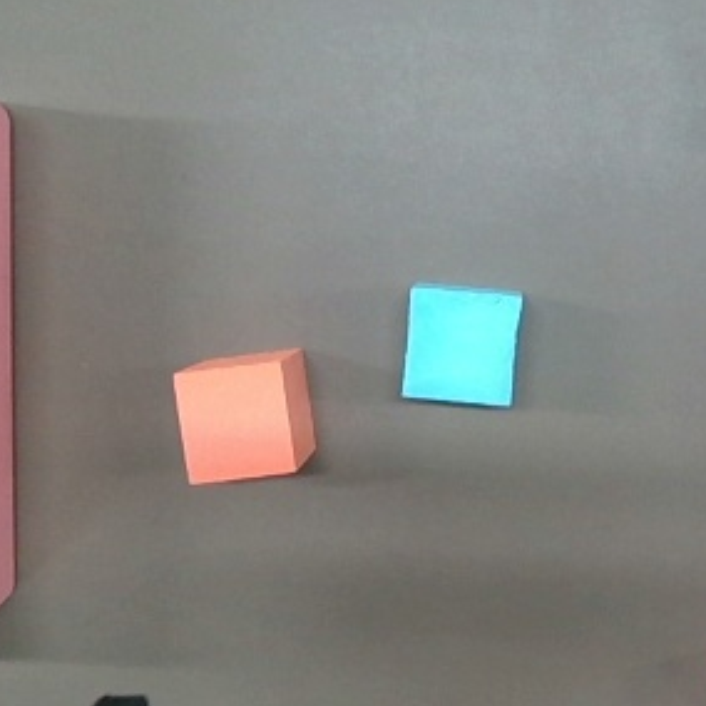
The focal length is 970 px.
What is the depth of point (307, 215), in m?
0.568
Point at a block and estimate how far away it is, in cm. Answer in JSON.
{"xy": [247, 421], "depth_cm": 51.8}
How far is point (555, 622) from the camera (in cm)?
59.7
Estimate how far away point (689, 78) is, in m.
0.559
